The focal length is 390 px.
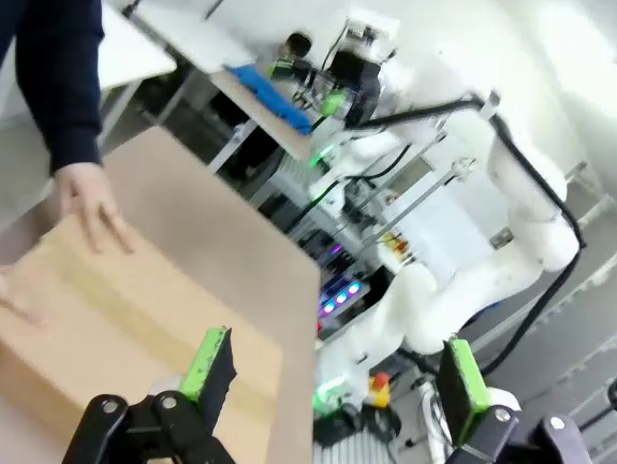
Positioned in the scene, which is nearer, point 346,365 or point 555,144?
point 346,365

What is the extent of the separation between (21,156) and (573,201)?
4.147 metres

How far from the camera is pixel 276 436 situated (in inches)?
22.26

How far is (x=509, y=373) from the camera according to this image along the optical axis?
8.380 feet

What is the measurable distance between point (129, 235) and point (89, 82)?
0.215 metres

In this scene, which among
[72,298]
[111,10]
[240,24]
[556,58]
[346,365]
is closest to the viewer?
[72,298]

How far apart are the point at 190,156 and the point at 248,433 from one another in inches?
28.93

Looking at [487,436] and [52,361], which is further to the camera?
[52,361]

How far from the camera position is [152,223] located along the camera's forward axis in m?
0.691

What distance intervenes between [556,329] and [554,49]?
6.780ft

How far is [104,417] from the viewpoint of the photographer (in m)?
0.089

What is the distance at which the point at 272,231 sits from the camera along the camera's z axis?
102.3 centimetres

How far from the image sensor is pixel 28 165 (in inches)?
61.16

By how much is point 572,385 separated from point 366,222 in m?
1.840

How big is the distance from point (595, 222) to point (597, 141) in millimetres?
693

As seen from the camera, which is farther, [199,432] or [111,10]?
[111,10]

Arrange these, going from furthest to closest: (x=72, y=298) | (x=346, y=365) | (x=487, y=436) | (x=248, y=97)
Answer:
(x=248, y=97)
(x=346, y=365)
(x=72, y=298)
(x=487, y=436)

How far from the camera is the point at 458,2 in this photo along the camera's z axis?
2.539m

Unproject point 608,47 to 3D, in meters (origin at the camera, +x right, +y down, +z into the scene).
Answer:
(1.709, -1.070, 1.556)

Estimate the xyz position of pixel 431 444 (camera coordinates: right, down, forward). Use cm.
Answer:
(35.6, 60.6, 96.4)

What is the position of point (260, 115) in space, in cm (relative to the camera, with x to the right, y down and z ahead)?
(-22.1, -53.6, 172.8)

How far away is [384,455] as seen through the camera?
95.5 cm

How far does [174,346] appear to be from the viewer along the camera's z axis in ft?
1.366
